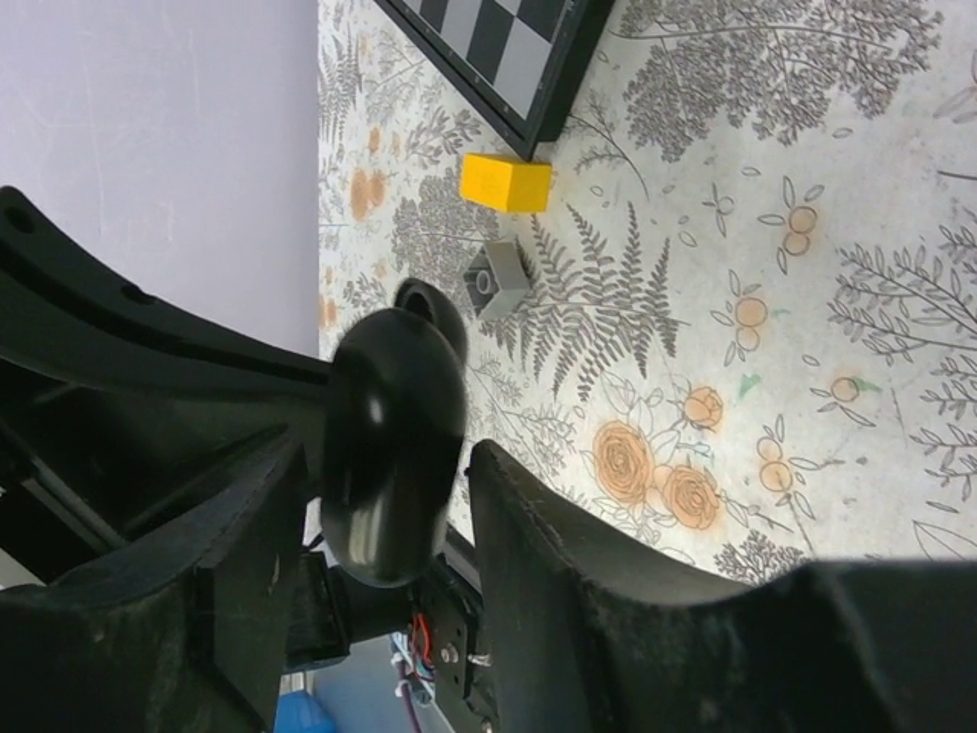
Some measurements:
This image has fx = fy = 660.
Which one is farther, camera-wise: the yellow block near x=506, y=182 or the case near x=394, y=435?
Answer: the yellow block
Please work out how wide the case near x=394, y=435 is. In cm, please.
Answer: 2.8 centimeters
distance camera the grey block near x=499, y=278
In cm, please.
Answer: 35.5 centimeters
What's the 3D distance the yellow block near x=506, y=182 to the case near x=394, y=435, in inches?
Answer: 9.7 inches
